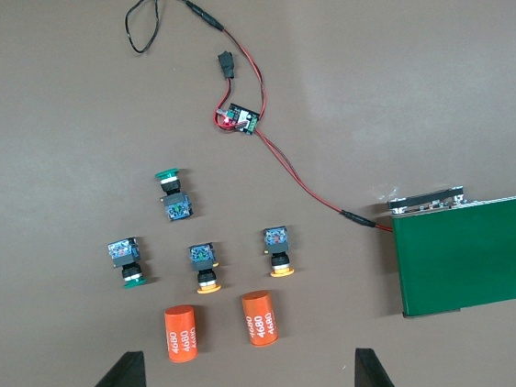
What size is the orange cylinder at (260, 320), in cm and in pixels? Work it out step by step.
Actual size ≈ 8.5 cm
Edges: (255, 292), (265, 345)
Size in the image = √((265 − 255)² + (345 − 292)²) = 54 px
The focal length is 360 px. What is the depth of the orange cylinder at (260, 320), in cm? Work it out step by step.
Distance from the camera = focal length × actual size ÷ size in the image = 360 × 8.5 ÷ 54 = 56.7 cm
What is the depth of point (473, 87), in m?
0.55
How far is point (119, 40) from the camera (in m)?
0.55
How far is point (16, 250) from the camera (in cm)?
59.1
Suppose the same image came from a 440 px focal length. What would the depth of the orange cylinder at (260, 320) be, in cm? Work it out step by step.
Distance from the camera = focal length × actual size ÷ size in the image = 440 × 8.5 ÷ 54 = 69.3 cm
